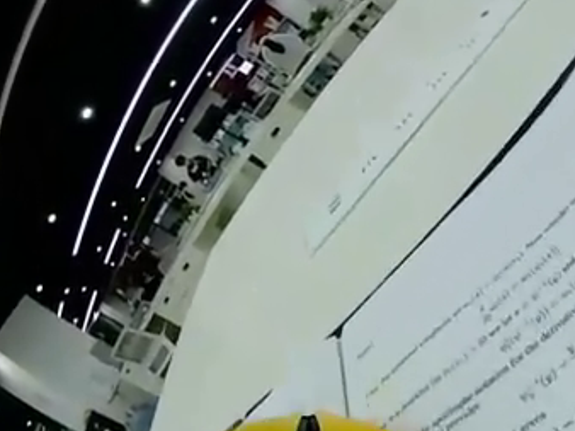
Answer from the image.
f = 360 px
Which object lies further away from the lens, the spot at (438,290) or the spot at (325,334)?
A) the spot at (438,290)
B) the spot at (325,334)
B
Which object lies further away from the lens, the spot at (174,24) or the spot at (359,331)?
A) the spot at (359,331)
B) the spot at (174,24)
B
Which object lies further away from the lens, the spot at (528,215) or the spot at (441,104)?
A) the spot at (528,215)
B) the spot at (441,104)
B
